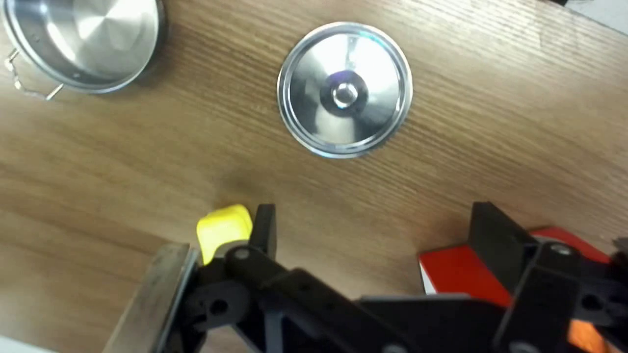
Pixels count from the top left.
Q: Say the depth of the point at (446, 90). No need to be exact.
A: roughly 0.26 meters
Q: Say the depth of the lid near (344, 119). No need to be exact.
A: roughly 0.27 meters
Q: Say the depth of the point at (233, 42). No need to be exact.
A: roughly 0.26 meters
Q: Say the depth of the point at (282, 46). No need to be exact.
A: roughly 0.26 meters
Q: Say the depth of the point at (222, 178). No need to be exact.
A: roughly 0.29 meters
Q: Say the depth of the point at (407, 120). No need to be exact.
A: roughly 0.27 meters
